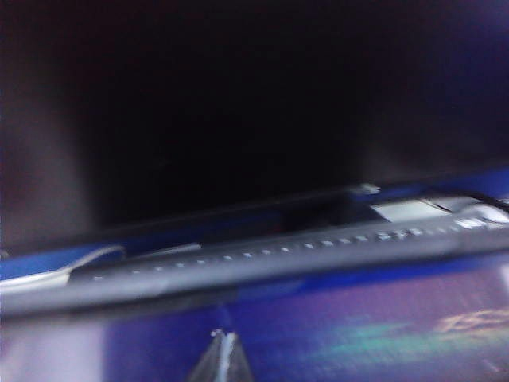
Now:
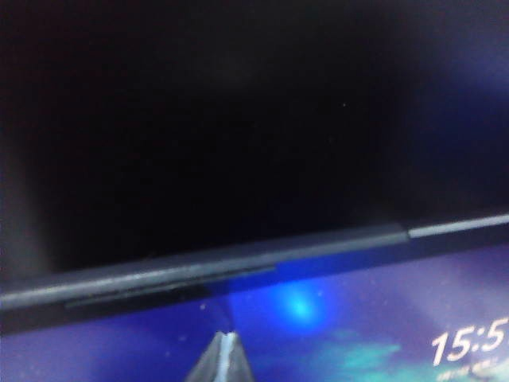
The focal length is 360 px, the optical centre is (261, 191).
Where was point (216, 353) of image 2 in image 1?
on the gripper
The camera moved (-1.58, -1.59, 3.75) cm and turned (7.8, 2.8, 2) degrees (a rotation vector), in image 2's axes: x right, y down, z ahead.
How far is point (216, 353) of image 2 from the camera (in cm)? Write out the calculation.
Same point in image 1: it moves with the camera, so can't triangulate
Depth ≈ 8.5 cm
